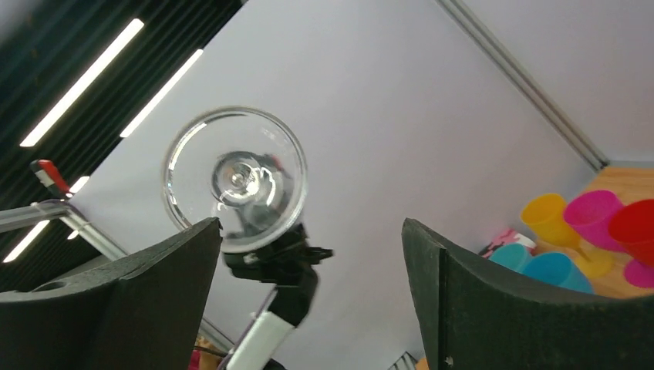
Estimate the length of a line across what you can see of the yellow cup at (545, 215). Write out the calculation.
Real size ≈ 9.9 cm
Edge pixels: (538, 196), (557, 244)
Size in pixels = √((557 − 538)² + (244 − 196)²) = 52 px
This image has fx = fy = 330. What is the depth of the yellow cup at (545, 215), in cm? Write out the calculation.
Distance = focal length × real size ÷ size in pixels = 330 × 9.9 ÷ 52 = 62.8 cm
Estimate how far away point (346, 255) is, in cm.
86.7
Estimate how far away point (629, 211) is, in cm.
49.5
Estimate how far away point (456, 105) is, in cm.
84.8
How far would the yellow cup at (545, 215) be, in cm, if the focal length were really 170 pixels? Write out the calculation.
Distance = focal length × real size ÷ size in pixels = 170 × 9.9 ÷ 52 = 32.4 cm
